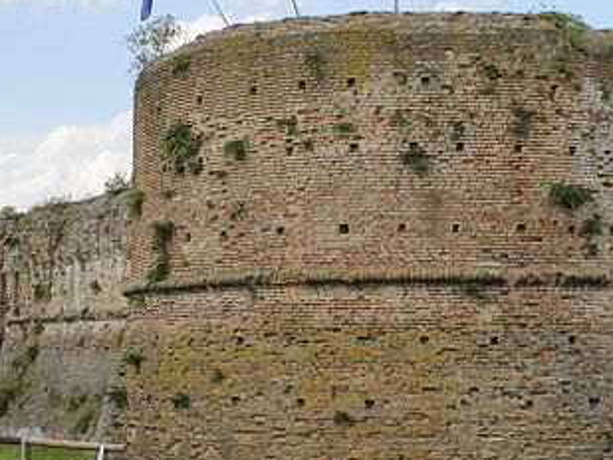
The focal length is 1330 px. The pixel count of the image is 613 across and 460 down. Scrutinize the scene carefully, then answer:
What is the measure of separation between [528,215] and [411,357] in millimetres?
2449

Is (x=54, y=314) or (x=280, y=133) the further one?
(x=54, y=314)

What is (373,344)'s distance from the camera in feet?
56.3

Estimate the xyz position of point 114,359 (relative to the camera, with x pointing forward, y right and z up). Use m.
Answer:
(26.05, -3.77, -2.54)

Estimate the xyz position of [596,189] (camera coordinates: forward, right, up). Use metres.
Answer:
(17.71, 3.88, 0.54)

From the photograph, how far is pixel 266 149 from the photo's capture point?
1801 centimetres

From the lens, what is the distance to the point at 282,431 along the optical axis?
1721 centimetres

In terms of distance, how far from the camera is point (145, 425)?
61.9 feet

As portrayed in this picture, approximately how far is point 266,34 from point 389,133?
231 centimetres

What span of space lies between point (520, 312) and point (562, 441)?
1717mm

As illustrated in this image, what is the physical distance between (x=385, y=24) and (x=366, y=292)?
3652 millimetres

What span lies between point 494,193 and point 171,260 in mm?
4743

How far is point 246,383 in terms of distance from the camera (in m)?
17.6

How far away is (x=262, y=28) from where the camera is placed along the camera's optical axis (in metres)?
18.4

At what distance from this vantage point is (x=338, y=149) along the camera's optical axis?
1761cm

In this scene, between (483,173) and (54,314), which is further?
(54,314)

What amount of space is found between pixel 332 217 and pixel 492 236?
212cm

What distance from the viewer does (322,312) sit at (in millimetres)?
17356

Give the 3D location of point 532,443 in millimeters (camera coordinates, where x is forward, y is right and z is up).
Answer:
(16790, 2862, -2697)

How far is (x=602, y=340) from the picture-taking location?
684 inches
